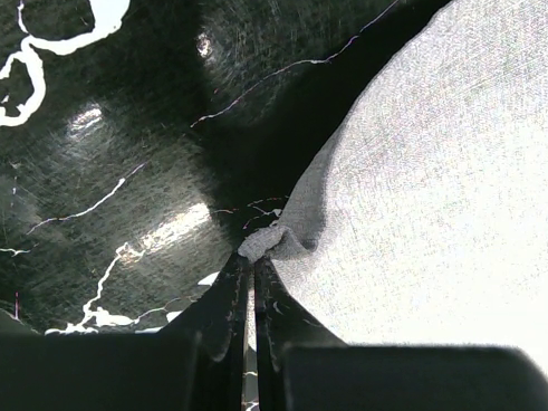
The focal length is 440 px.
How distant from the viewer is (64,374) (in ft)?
0.102

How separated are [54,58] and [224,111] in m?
0.058

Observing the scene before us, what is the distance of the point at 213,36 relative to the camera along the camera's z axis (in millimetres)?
143

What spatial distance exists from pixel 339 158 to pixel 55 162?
11.0 centimetres

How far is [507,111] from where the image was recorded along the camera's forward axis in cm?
19.6

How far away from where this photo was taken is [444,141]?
0.642ft

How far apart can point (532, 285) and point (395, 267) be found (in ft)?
0.385

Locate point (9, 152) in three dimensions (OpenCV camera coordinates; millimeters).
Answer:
(-91, -18, 146)

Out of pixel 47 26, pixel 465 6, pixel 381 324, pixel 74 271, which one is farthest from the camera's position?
pixel 381 324

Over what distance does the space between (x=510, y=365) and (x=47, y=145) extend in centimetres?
15.4

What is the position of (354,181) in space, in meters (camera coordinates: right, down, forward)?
(0.035, -0.011, 0.194)

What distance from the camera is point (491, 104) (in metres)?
0.191

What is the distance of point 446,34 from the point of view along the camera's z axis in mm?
165

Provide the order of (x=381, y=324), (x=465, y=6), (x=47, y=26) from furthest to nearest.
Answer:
(x=381, y=324) > (x=465, y=6) > (x=47, y=26)

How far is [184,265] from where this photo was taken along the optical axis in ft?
0.646

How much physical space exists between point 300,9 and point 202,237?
10.0 centimetres

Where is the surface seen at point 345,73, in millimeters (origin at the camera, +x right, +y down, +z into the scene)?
(27, -50, 164)

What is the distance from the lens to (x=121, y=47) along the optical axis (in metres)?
0.137

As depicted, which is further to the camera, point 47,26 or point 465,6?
point 465,6

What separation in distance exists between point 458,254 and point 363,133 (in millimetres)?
111

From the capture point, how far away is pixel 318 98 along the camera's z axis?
167 millimetres

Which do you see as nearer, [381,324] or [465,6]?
[465,6]

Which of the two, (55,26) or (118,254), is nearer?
(55,26)
